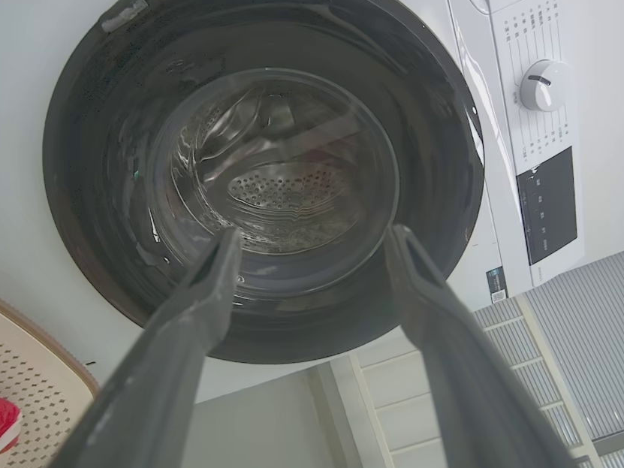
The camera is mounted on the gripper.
How far is the white dial at (x=544, y=84) located from the surface at (x=482, y=105)? Reply in plain English.
The distance is about 0.070 m.
Compute the norm of the vector from the surface at (x=44, y=383) to the surface at (x=34, y=303). Reply in plain English.
The distance is about 0.111 m.
camera distance: the surface at (x=482, y=105) less than the surface at (x=44, y=383)? Yes or no?
yes
Give the 3D distance separating the surface at (x=163, y=8) and the surface at (x=34, y=297). Reply in plain English.
0.437 m or so.
Find the depth of the surface at (x=604, y=104). Reply in plain English.
Somewhere near 0.443 m.
What's the depth to the surface at (x=41, y=448)? Reply in plain English.
It's about 0.493 m away.
